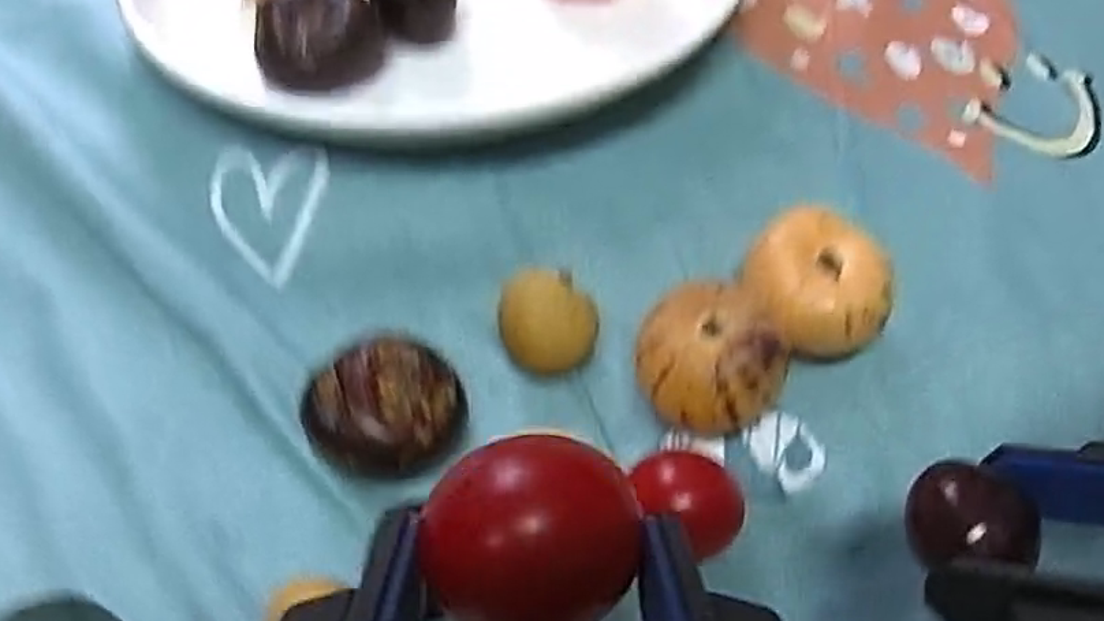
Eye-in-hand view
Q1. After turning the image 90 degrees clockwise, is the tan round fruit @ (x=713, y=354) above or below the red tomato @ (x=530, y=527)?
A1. below

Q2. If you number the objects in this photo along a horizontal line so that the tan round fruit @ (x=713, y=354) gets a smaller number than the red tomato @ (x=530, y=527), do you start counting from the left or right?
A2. right

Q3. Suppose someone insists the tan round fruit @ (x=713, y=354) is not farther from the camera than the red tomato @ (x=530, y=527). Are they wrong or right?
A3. wrong

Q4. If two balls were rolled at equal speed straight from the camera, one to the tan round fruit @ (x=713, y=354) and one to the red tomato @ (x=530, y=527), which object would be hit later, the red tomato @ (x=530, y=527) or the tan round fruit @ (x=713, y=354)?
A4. the tan round fruit

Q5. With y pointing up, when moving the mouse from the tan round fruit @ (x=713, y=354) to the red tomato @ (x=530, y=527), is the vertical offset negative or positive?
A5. negative

